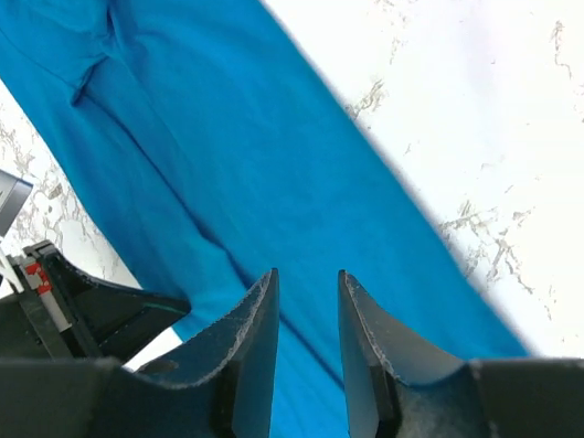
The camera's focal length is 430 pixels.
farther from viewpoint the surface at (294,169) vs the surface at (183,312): The surface at (183,312)
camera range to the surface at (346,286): 129 mm
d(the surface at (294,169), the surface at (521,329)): 176 mm
